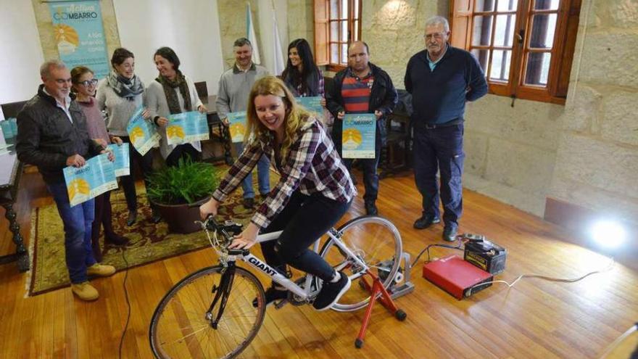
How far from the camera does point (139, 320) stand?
2479 mm

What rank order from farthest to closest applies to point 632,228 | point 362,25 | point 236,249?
1. point 362,25
2. point 632,228
3. point 236,249

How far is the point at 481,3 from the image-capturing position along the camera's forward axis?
4047 millimetres

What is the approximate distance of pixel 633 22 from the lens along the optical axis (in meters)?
2.70

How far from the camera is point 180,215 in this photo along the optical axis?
11.1ft

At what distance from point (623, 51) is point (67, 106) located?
11.2 ft

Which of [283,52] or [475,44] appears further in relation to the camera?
[283,52]

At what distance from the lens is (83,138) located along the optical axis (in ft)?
8.25

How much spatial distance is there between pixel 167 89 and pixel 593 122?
3109 millimetres

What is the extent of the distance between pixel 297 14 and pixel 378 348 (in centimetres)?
528

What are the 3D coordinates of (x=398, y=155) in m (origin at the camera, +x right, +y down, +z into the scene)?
(0.90, -0.27, 4.92)

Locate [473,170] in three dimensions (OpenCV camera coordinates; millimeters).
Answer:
(1525, -93, 4285)

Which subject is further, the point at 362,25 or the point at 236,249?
the point at 362,25

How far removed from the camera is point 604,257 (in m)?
2.95

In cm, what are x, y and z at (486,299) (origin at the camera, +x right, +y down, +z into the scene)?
(99, 71, 256)

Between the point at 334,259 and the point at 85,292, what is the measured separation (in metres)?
1.54

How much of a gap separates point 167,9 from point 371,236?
4.67 m

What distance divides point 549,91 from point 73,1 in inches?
207

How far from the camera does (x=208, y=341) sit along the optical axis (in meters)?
2.24

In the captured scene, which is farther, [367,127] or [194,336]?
[367,127]

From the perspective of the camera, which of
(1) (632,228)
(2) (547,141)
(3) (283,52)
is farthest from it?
(3) (283,52)

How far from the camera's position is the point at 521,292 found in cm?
260

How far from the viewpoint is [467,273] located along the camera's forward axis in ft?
8.77
